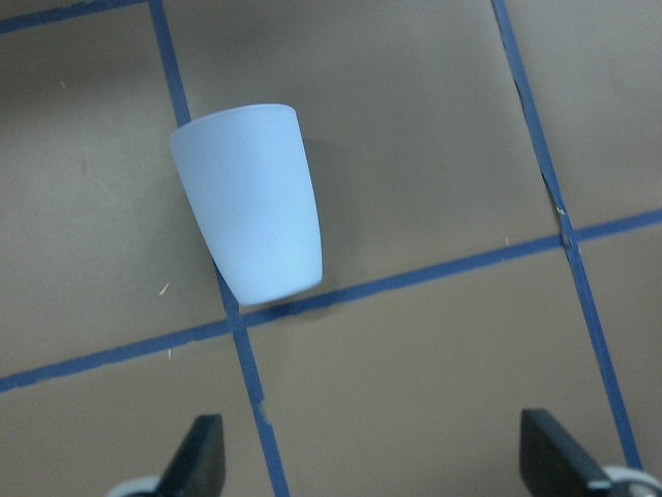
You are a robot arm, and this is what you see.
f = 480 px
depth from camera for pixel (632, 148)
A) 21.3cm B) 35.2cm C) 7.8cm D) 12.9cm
B) 35.2cm
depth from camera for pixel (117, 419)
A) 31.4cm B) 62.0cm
A) 31.4cm
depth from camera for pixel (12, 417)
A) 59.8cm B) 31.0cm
B) 31.0cm
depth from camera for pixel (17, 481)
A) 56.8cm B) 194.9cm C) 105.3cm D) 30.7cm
D) 30.7cm
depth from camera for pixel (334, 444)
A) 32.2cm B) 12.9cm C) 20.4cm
A) 32.2cm
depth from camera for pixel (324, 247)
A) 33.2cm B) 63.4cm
A) 33.2cm
